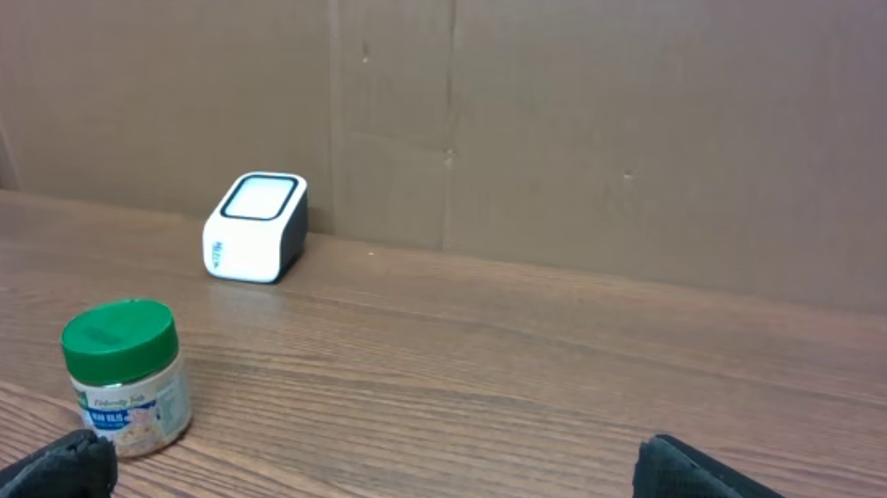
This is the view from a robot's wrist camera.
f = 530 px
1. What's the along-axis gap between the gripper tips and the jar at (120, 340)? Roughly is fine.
About 8 in.
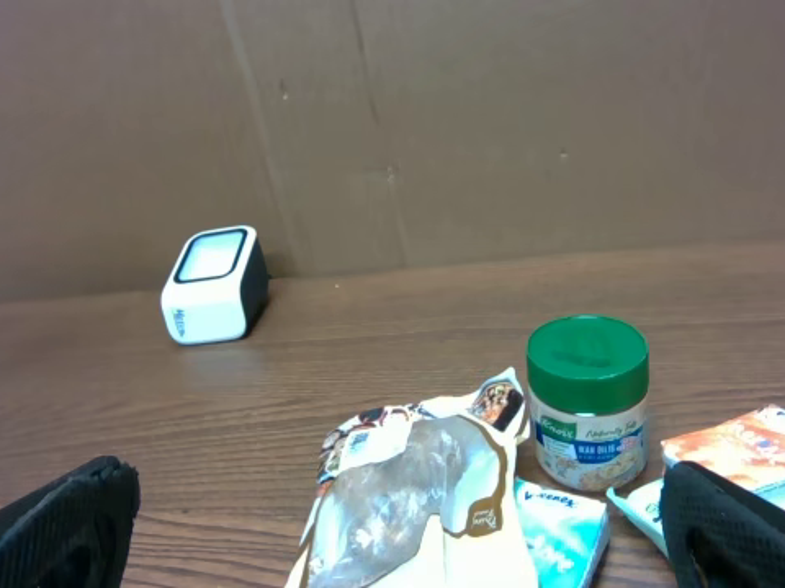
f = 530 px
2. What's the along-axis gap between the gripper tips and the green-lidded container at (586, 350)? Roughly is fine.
About 7 in.
